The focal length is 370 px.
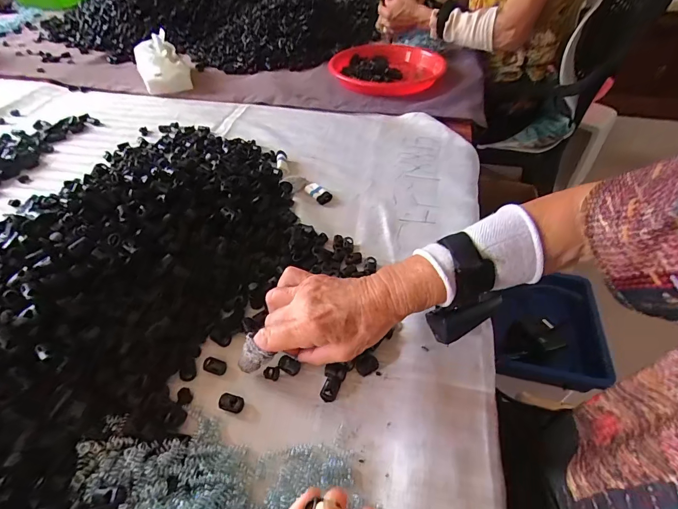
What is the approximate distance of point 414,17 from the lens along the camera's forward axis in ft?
2.207

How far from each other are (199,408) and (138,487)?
0.074 metres

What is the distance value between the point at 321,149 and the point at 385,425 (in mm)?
432

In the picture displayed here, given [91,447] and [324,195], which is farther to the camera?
[324,195]

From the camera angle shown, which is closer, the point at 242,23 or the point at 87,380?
the point at 87,380

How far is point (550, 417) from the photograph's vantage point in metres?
0.422

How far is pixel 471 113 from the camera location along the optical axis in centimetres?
63.0

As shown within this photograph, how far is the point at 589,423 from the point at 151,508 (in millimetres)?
323

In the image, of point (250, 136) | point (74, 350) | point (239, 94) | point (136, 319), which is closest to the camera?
point (74, 350)

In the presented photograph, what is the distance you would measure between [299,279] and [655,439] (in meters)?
0.270

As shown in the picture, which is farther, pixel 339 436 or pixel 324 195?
pixel 324 195

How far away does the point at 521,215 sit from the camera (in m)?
0.310

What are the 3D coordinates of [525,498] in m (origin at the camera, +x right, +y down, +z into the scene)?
(0.202, 0.263, 0.389)

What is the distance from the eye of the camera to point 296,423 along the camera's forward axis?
313mm

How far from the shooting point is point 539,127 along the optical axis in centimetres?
76.4

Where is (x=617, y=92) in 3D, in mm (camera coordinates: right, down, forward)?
(657, -381, 872)

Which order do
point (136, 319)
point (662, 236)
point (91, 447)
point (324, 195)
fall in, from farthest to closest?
1. point (324, 195)
2. point (136, 319)
3. point (91, 447)
4. point (662, 236)

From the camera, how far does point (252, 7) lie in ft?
2.974

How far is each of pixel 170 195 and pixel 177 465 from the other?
0.265 metres

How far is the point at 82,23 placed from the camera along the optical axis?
37.47 inches

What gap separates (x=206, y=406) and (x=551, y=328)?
560 millimetres

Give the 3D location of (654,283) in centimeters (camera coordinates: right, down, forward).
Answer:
(22.0, 2.1, 25.4)

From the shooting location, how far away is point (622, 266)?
10.33 inches
